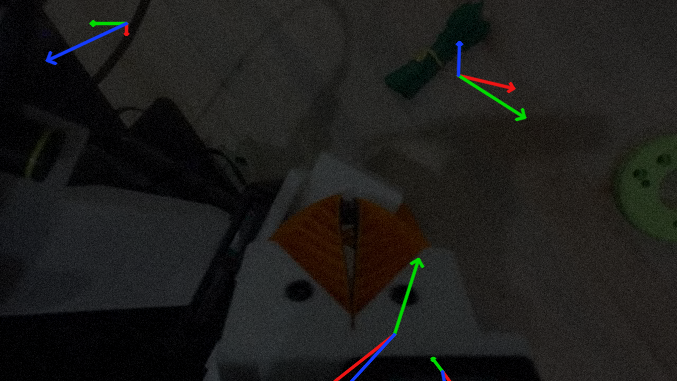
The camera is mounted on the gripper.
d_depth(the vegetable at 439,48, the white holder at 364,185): 12 cm
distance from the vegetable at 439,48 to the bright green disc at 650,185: 20 cm
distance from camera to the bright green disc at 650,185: 31 cm
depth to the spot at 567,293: 36 cm
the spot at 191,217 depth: 20 cm
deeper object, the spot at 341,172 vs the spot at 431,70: the spot at 431,70
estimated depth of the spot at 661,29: 31 cm
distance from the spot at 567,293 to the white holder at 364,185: 26 cm
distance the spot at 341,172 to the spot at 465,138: 19 cm
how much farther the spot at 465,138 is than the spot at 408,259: 21 cm
